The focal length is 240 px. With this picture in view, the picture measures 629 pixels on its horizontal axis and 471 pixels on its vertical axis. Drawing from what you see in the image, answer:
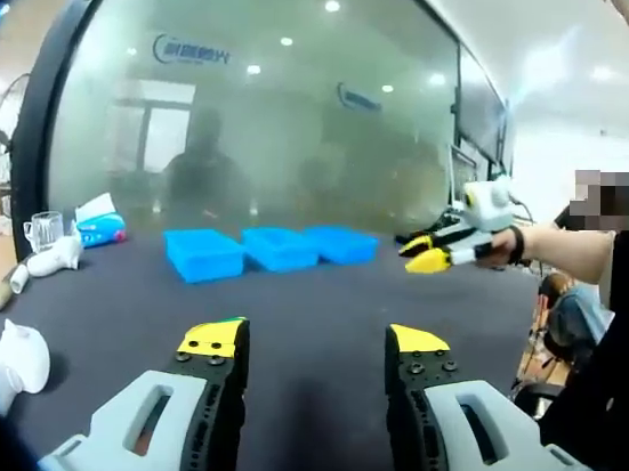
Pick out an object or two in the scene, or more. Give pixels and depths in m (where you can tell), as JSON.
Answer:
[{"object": "clear cup", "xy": [47, 232]}, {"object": "dark table", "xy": [327, 300], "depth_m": 0.384}, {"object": "blue-white packet", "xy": [104, 228]}, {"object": "frosted glass wall", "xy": [291, 95]}]

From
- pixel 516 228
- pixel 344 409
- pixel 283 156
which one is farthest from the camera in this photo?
pixel 283 156

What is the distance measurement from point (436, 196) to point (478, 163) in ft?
1.106

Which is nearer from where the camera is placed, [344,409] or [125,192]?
[344,409]

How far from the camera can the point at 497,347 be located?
23.1 centimetres

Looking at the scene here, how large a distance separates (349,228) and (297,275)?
1.551ft

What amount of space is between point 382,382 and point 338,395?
0.048 metres

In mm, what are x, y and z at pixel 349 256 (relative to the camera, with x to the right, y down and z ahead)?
(82, 48, 561)

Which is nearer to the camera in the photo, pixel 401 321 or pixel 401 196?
pixel 401 321

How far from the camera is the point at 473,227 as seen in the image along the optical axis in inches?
12.71

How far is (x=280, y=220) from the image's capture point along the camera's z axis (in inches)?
29.68

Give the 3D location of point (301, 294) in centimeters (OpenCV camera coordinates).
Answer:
(-2.1, 10.0, 40.0)

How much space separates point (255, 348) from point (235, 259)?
193 mm

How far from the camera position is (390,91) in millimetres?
887

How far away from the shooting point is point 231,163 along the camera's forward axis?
2.067 ft

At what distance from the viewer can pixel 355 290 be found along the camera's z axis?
0.435 metres

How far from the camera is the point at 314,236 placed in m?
0.648

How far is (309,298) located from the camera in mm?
391
